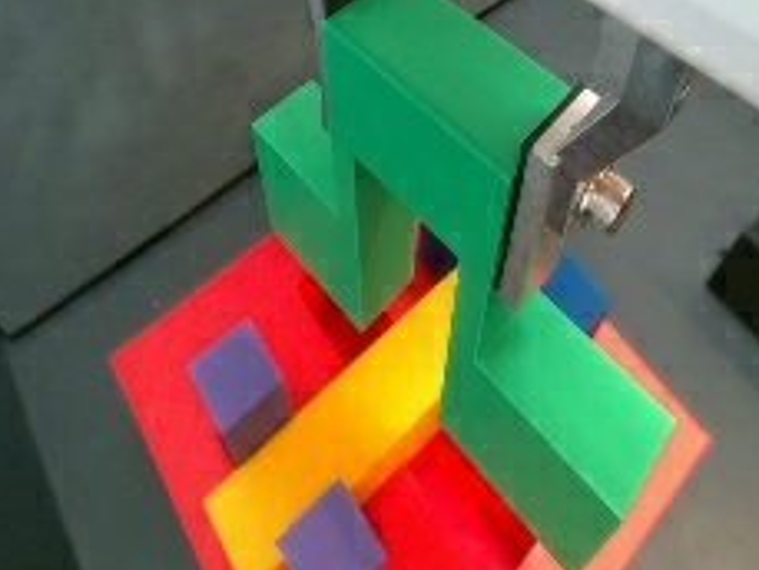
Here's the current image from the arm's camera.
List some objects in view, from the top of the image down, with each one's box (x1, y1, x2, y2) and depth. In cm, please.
blue block: [418, 225, 457, 278], 29.6 cm
blue block: [540, 252, 613, 335], 24.4 cm
purple block: [189, 321, 292, 464], 21.6 cm

